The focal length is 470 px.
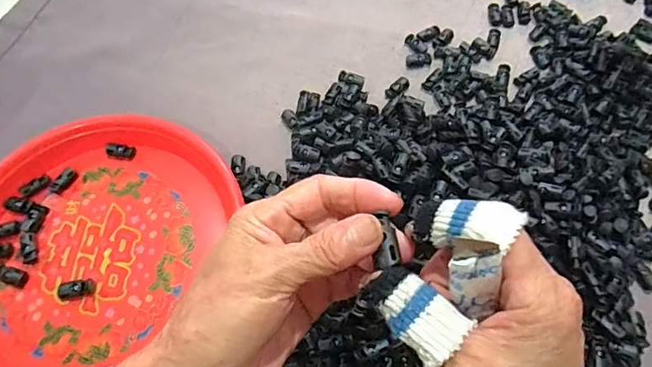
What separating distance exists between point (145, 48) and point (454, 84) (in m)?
0.34

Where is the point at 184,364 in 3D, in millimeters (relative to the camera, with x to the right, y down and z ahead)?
(-60, 76, 206)

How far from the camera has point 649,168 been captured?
449 millimetres

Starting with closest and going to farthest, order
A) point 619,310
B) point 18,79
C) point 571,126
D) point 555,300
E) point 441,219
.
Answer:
1. point 555,300
2. point 441,219
3. point 619,310
4. point 571,126
5. point 18,79

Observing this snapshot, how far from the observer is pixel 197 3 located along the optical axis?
546 mm

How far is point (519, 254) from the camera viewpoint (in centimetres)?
19.1

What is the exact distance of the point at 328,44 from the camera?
1.725 feet

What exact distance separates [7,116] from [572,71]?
59.4 cm

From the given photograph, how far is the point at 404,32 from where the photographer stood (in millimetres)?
526

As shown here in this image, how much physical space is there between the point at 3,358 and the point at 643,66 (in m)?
0.65

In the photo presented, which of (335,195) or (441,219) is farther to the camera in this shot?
(335,195)

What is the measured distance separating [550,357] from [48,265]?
417mm

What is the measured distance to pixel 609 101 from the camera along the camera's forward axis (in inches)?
18.37

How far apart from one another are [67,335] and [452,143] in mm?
379

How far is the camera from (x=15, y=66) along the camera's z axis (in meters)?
0.51

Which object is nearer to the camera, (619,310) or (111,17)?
(619,310)

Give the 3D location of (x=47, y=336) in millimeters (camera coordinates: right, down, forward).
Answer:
(-234, 128, 411)

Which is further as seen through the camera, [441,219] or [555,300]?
[441,219]

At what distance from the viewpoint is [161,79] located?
1.705 feet

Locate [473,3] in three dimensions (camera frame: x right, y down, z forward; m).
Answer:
(0.175, -0.213, 0.541)

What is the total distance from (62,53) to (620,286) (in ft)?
1.94

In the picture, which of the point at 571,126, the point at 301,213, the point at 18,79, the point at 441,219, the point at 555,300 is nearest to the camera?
the point at 555,300

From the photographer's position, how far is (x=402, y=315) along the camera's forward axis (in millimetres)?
201
